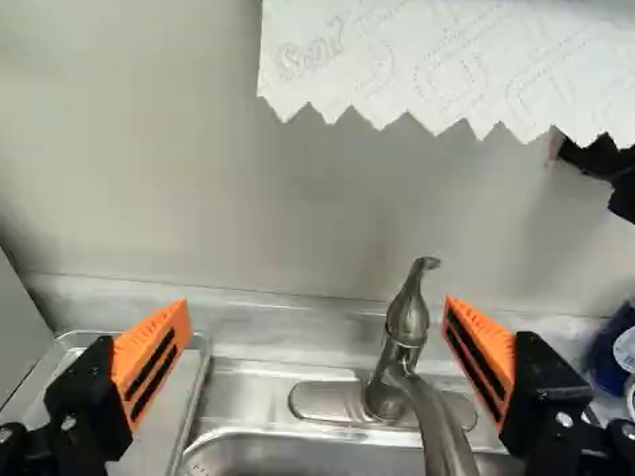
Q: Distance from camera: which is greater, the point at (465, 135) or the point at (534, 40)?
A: point at (465, 135)
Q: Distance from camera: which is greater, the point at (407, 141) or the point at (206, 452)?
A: point at (206, 452)
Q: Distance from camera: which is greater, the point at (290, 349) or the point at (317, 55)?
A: point at (290, 349)
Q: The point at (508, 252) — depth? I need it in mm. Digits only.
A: 432
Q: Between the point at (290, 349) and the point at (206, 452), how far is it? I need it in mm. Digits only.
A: 171
